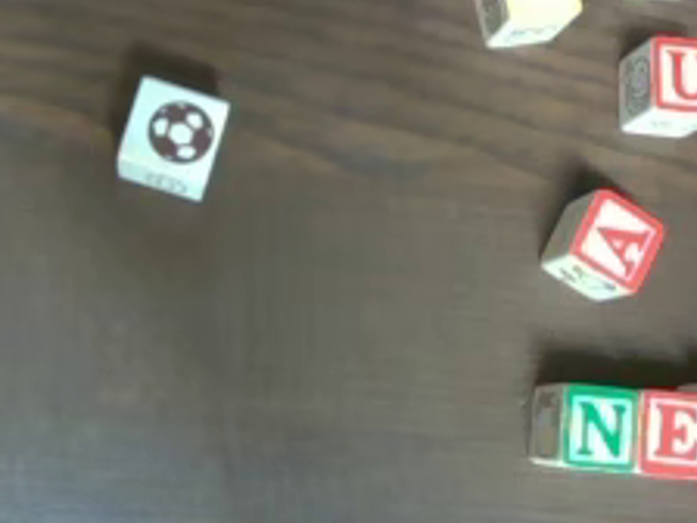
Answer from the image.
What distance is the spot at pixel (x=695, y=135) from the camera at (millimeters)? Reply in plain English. From where the picture was taken, the spot at pixel (x=695, y=135) is about 414 mm away.
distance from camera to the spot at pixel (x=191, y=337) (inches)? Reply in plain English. In this image, the depth of the spot at pixel (x=191, y=337) is roughly 14.2 in.
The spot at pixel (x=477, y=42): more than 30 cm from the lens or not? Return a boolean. True
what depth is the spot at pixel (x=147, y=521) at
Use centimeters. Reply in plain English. The camera is separated from the spot at pixel (x=147, y=521) by 34.9 cm.
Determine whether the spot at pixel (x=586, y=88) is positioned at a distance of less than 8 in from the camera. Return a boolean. False
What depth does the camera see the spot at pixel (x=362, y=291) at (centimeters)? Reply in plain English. The camera is separated from the spot at pixel (x=362, y=291) by 37.6 cm.
